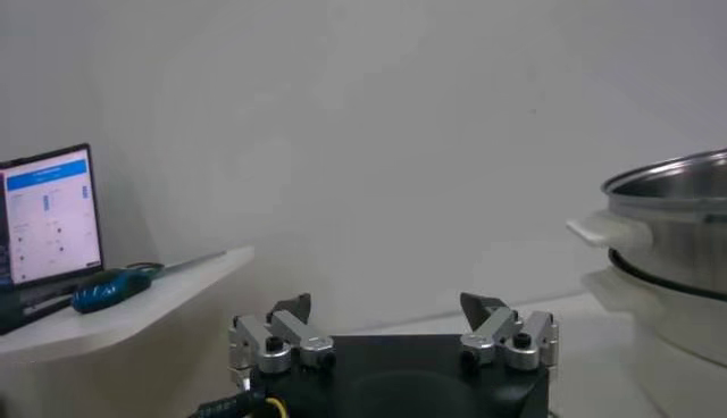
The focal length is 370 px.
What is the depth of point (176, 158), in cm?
73.6
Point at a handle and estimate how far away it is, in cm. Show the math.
Pixel: (607, 230)
Edges: (567, 223), (652, 236)
Apparent size = √((652 - 567)² + (236 - 223)²) = 86 px
True size ≈ 7.5 cm
Depth = focal length · true size / apparent size = 370 · 7.5 / 86 = 32.3 cm
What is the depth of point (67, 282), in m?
0.653
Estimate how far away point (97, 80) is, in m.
0.744
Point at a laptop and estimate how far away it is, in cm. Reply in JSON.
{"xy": [51, 255], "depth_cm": 68.0}
